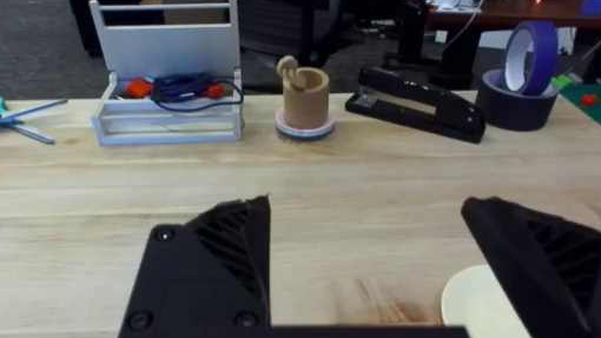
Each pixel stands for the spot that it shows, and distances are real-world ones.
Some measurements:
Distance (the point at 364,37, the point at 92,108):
121.6 in
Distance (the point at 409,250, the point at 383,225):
1.5 in
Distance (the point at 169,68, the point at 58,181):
8.3 in
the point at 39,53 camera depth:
125.1 in
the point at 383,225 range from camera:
17.0 in
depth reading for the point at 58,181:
18.6 in
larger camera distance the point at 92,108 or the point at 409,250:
The point at 92,108
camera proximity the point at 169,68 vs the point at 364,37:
The point at 169,68
